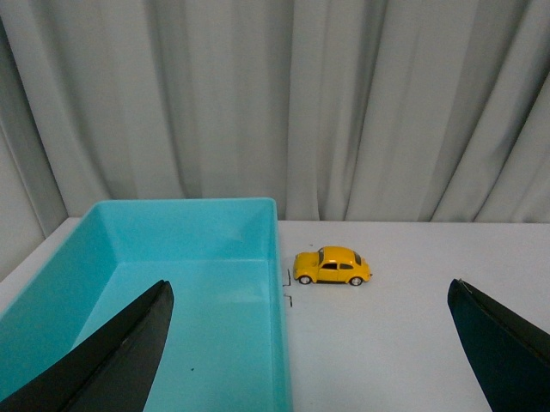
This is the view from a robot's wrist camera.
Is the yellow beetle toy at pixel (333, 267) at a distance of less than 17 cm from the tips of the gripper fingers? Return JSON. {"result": false}
